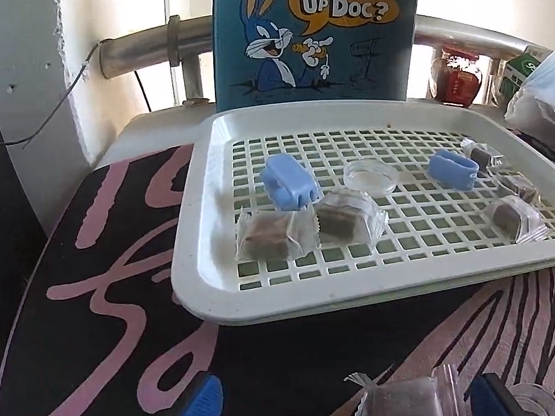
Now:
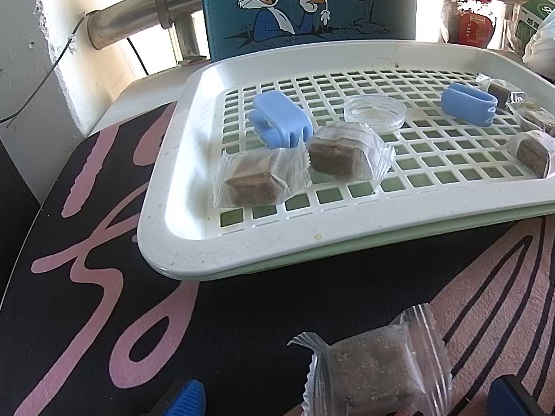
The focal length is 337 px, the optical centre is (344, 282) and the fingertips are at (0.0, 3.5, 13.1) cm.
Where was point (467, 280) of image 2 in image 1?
[447, 329]
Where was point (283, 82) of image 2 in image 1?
[286, 138]
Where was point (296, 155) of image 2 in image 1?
[306, 218]
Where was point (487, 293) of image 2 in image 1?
[463, 340]
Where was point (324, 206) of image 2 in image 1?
[328, 264]
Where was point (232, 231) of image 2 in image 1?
[250, 282]
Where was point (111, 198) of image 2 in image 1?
[127, 236]
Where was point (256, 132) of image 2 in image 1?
[265, 189]
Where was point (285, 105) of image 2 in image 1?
[294, 168]
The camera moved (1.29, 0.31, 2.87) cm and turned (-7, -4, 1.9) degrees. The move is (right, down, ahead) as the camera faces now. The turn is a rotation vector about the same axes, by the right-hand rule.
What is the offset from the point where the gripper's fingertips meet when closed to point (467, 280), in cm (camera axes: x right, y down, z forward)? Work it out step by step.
Same point in image 1: (447, 329)
Lens distortion: small
Corrected for the turn = (447, 329) rotated by (7, 4, -1.9) degrees = (473, 284)
Parallax in x = 473 - 467 = 6 px, too small to triangulate
Depth ~ 14.2 cm
Right of the camera ~ 5.5 cm
Down from the camera ~ -0.1 cm
From the fingertips = (right, down, depth) - fingertips = (5.5, -0.1, 14.2) - (0.0, 3.5, 13.1) = (5.5, -3.6, 1.1) cm
Is that point where the fingertips would close? no
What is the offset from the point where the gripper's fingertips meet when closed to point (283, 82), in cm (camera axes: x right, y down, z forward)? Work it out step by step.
Same point in image 1: (286, 138)
Lens distortion: too large to triangulate
Depth ~ 26.1 cm
Right of the camera ~ -5.5 cm
Down from the camera ~ -18.0 cm
From the fingertips = (right, down, depth) - fingertips = (-5.5, -18.0, 26.1) - (0.0, 3.5, 13.1) = (-5.5, -21.5, 13.0) cm
Is that point where the fingertips would close? no
